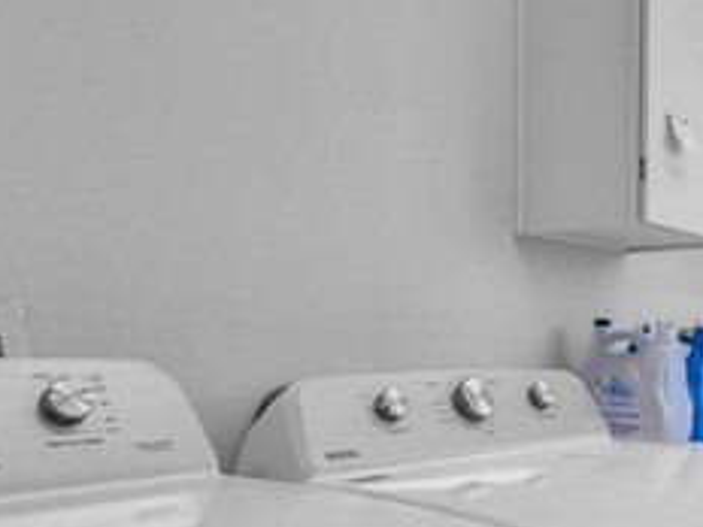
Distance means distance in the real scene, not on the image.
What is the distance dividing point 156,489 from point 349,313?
1.79 ft

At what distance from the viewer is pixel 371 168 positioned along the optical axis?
63.2 inches

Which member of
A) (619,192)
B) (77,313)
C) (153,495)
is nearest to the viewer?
(153,495)

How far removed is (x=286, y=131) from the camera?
1.50 meters

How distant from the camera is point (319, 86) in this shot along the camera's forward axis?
155 centimetres

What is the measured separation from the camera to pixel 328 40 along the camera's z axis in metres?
1.57

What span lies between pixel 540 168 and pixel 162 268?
785 mm

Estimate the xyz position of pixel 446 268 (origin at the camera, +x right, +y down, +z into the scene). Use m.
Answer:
(0.18, 0.01, 1.71)

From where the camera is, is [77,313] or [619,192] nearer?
[77,313]

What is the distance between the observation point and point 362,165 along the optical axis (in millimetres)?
1592

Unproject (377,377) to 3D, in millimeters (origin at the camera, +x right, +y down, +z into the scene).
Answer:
(45, 172, 1404)

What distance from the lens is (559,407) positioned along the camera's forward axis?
1597mm

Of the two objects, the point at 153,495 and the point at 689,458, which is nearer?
the point at 153,495

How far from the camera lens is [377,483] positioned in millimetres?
1224

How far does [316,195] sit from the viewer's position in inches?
60.3

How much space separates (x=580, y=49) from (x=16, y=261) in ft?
3.45

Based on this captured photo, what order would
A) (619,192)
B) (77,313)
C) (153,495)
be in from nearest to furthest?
(153,495)
(77,313)
(619,192)

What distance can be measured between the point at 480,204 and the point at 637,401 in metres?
0.49

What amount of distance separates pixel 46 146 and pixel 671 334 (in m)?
1.15

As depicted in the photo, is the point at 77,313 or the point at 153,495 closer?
the point at 153,495

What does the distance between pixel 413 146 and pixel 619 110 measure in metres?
0.39

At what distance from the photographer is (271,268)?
1.47 meters

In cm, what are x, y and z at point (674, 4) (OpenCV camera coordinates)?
(62, -50, 171)
